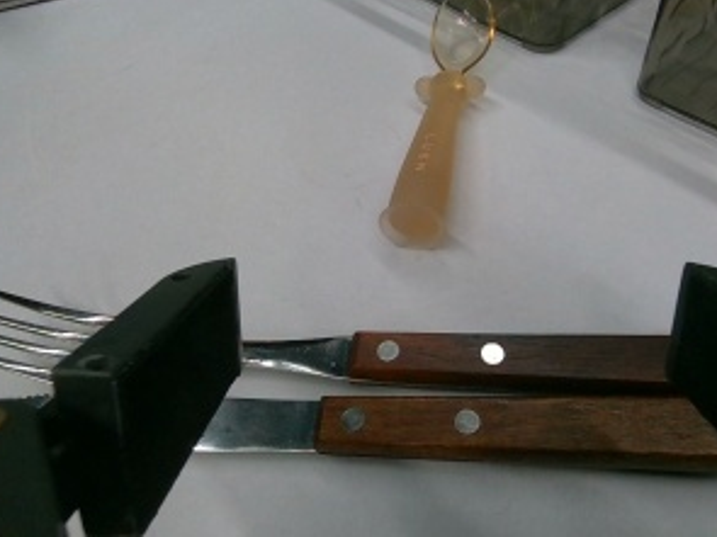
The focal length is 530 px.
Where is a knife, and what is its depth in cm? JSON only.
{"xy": [645, 433], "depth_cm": 11.8}
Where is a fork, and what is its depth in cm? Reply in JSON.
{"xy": [569, 363], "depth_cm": 13.1}
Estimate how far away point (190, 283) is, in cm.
8.1
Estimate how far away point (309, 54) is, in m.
0.243
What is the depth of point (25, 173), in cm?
21.0
